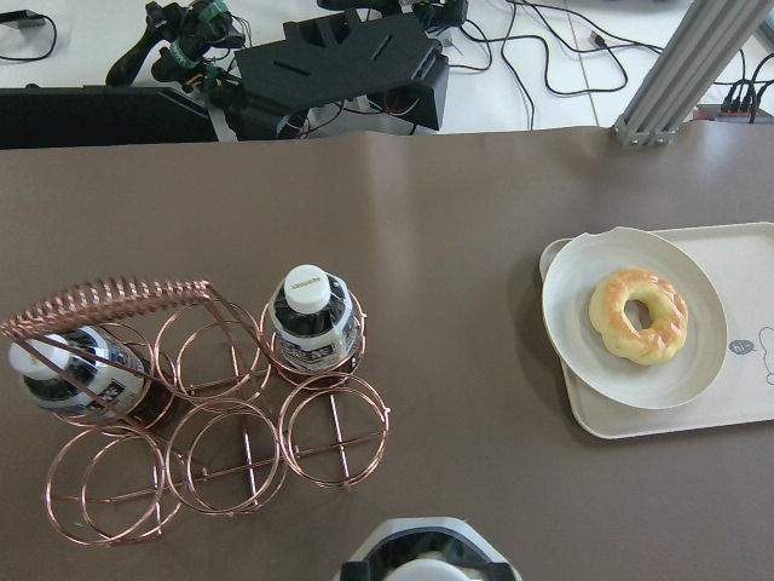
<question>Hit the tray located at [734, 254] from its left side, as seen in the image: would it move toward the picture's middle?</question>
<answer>no</answer>
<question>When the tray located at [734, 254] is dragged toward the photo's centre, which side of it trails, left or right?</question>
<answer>right</answer>
